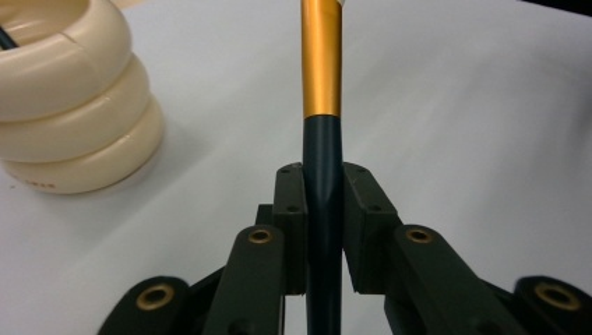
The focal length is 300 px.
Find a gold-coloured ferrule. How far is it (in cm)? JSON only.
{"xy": [321, 59], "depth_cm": 10.0}
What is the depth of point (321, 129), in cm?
9.8
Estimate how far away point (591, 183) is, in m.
0.230
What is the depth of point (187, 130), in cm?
24.4
